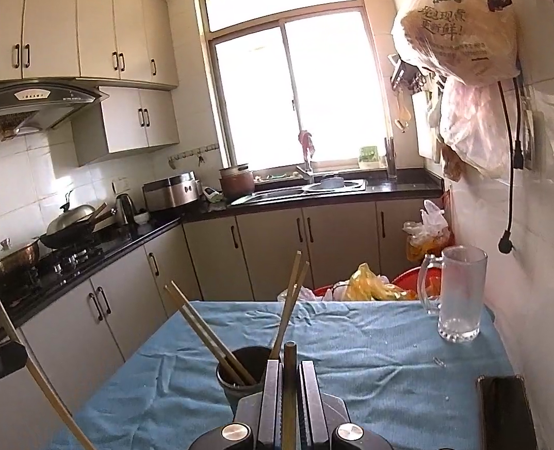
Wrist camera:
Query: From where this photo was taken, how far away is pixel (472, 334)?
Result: 44.7 centimetres
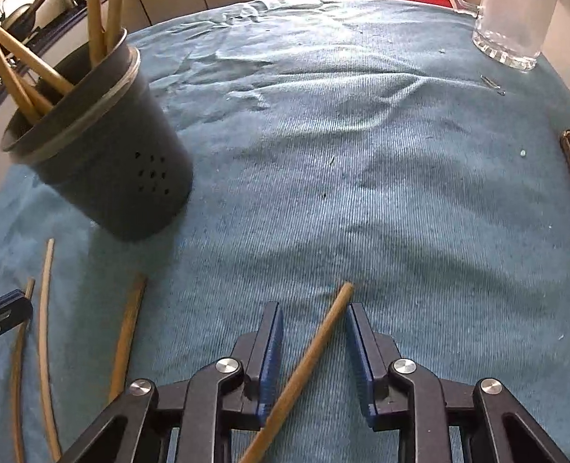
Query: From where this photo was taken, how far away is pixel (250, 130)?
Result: 18.6 centimetres
